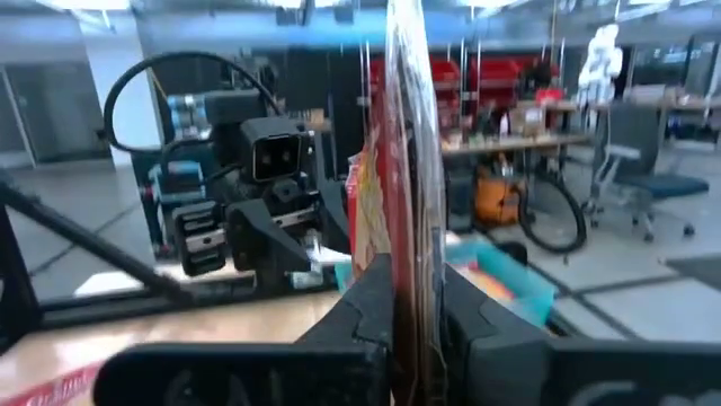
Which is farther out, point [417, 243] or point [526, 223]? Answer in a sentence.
Point [526, 223] lies farther out.

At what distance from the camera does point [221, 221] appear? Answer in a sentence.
It's about 29 cm away.

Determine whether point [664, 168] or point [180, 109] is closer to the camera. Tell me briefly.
Point [180, 109], it seems.

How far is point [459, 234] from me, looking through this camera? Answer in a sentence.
I'd estimate 288 cm.

